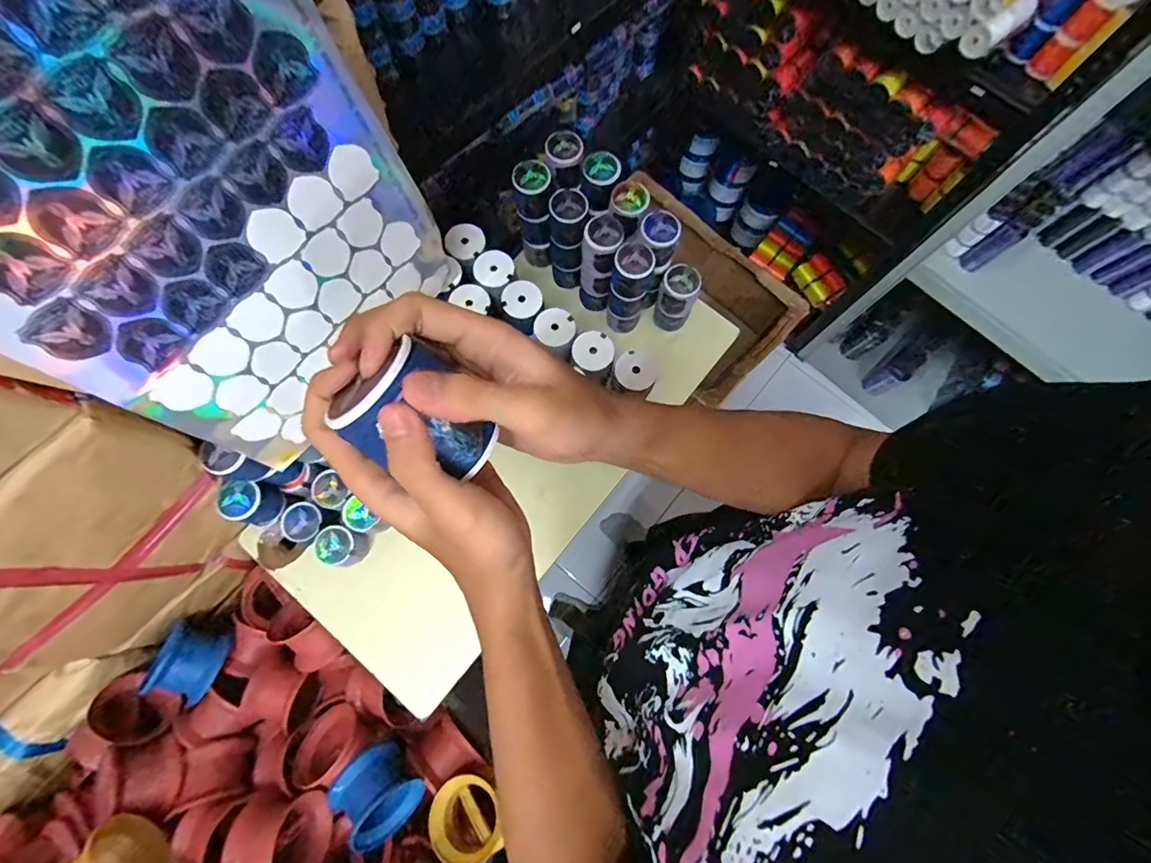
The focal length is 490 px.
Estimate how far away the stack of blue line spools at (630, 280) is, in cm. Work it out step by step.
Edges: (637, 240), (623, 333)
Real size ≈ 14.6 cm
Size in the image = √((637 − 623)² + (333 − 240)²) = 94 px
Depth = focal length × real size / size in the image = 490 × 14.6 / 94 = 76.1 cm
